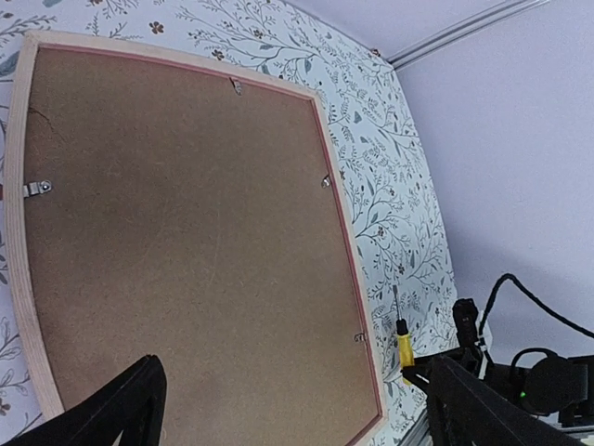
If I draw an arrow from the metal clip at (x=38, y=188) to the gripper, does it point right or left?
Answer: right
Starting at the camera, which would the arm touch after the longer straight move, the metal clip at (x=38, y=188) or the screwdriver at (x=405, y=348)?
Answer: the screwdriver
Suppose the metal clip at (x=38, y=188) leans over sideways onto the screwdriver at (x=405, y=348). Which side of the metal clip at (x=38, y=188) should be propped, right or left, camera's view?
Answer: right
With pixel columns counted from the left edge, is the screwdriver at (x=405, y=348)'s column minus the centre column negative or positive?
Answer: positive
